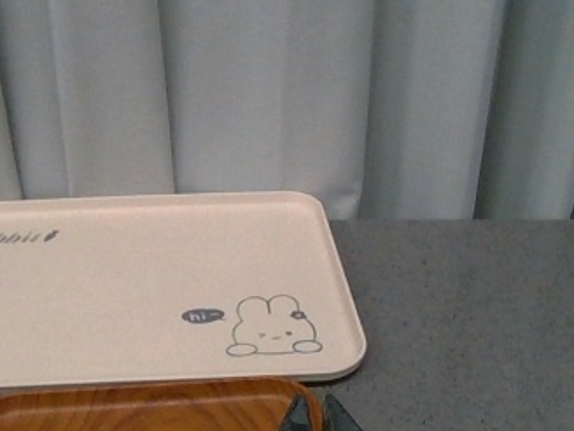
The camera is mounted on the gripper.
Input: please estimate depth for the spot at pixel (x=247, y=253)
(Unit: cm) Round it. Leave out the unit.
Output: 61
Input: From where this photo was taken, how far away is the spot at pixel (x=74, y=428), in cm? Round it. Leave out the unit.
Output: 42
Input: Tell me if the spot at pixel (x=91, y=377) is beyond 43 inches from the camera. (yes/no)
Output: no
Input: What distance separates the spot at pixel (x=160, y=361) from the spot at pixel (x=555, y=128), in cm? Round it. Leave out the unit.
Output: 42
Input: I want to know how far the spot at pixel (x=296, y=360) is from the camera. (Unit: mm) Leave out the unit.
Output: 483
